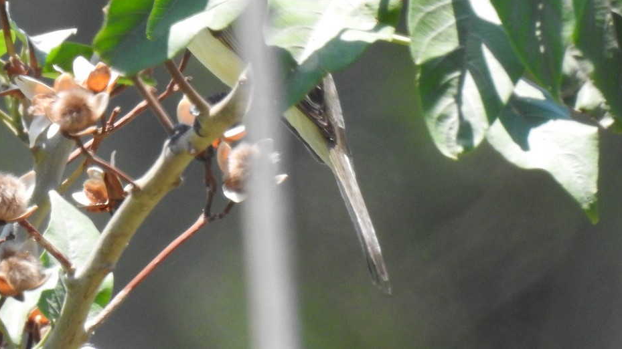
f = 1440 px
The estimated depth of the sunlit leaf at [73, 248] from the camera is 51.8 centimeters.
